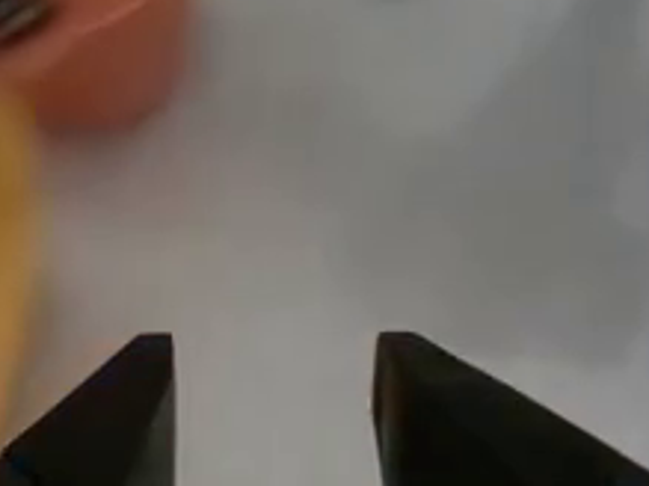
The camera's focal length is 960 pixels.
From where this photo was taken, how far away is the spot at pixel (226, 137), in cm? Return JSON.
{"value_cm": 31.1}

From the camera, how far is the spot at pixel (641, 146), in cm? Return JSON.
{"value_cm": 30.9}

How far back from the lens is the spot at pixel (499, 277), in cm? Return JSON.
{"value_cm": 28.5}

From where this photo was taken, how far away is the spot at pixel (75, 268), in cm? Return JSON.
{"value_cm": 28.5}

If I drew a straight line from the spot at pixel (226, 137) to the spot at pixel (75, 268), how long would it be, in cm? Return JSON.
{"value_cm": 6.6}

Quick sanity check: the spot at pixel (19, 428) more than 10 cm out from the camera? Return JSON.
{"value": true}

